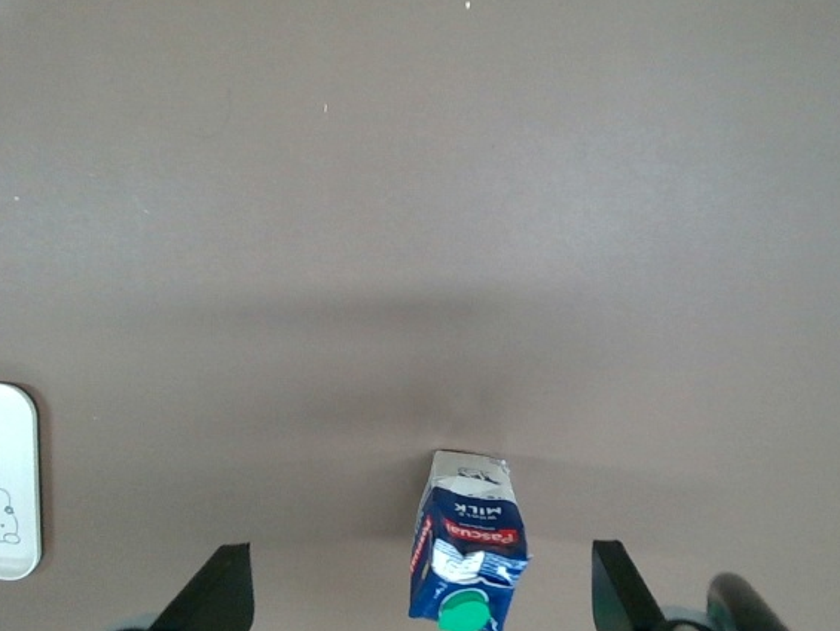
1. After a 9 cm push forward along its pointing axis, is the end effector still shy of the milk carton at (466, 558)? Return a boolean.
True
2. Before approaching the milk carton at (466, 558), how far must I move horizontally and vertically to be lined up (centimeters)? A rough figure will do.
Right 2 cm and down 10 cm.
